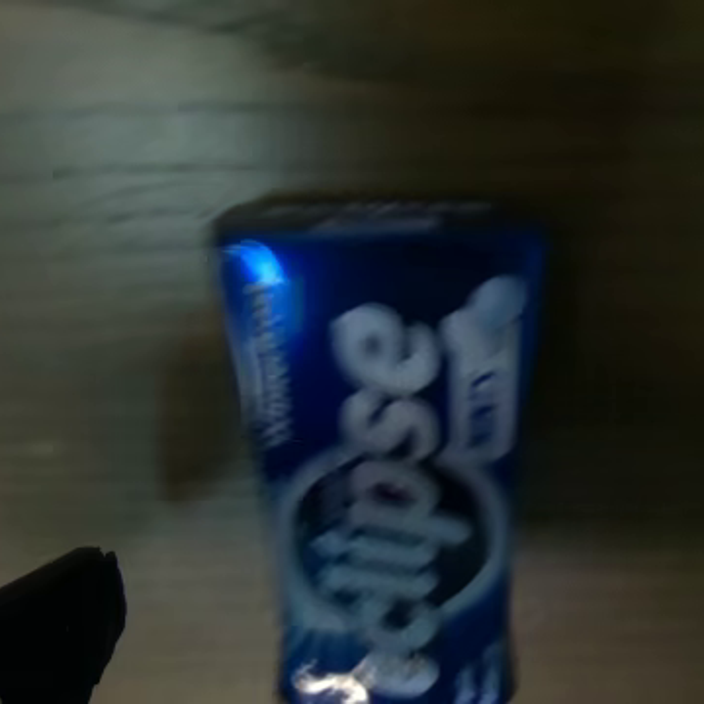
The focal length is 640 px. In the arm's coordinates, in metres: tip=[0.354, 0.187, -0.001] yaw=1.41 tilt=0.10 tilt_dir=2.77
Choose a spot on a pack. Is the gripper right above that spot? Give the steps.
Pack: pixel (386, 450)
Spot straight below the gripper: (426, 554)
Error right in the picture ~ -0.005 m
Error up in the picture ~ 0.025 m
Picture right, in the arm's axes = (cos(yaw), sin(yaw)) = (cos(1.41), sin(1.41)) = (0.160, 0.987)
Picture up, in the arm's axes = (-sin(yaw), cos(yaw)) = (-0.987, 0.160)
Move = error right * picture right + error up * picture up = -0.005 * (0.160, 0.987) + 0.025 * (-0.987, 0.160) = (-0.025, -0.001) m
Goal = tip + move = (0.354, 0.187) + (-0.025, -0.001) = (0.329, 0.186) m
Distance to move = sqrt((-0.025)**2 + (-0.001)**2) = 0.025 m
Lined up (within 0.02 m)? 0.025 >= 0.02, so no
